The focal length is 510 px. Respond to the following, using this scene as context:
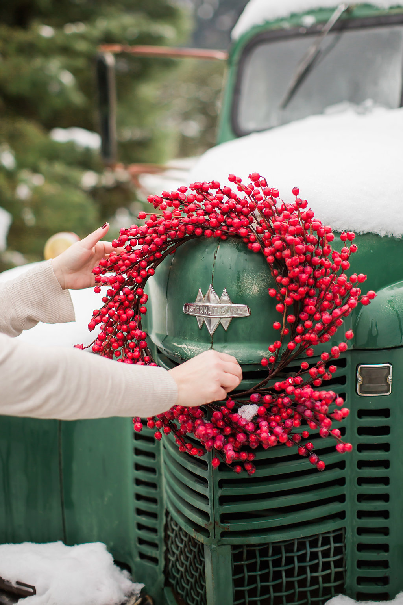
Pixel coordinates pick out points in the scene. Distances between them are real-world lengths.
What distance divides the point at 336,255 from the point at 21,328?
958mm

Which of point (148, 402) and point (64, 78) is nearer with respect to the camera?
point (148, 402)

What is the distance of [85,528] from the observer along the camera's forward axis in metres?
1.77

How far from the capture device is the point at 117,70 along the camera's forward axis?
25.0 ft

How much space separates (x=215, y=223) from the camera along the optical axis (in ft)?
4.06

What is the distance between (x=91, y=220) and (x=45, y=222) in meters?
0.59

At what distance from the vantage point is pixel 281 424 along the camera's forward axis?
4.10 feet

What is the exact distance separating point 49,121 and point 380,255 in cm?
708

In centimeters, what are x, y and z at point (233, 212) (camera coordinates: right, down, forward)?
(8, -22, 126)

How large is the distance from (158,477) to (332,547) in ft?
1.88

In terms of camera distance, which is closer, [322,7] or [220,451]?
[220,451]

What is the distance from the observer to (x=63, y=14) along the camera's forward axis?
7176 mm

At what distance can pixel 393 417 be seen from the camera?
1.38 metres

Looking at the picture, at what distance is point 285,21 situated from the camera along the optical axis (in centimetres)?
250

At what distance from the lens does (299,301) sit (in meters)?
1.19

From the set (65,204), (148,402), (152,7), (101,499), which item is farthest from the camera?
(152,7)

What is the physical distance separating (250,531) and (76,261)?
919mm

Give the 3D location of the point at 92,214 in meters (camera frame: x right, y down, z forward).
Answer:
(-1.44, -1.16, 6.69)

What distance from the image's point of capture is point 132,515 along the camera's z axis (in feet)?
5.63

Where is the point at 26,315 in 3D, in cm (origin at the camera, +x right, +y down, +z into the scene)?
(-53, 4, 152)

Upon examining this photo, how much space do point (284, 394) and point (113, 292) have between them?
1.75ft

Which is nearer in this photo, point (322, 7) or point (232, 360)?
point (232, 360)

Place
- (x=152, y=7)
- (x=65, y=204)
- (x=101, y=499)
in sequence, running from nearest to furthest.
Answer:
(x=101, y=499)
(x=65, y=204)
(x=152, y=7)
